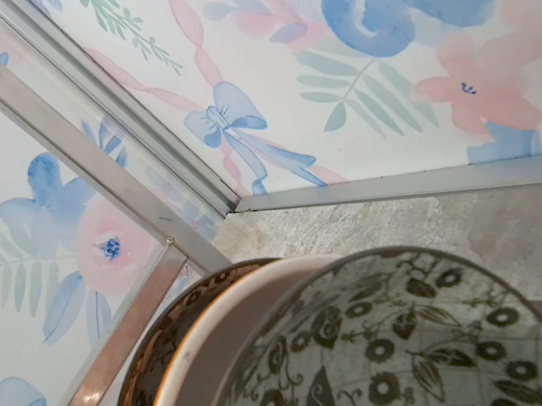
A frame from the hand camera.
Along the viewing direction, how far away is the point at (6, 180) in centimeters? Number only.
53.9

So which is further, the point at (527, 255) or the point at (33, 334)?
point at (33, 334)

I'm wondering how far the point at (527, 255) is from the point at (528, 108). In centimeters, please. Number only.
9.1

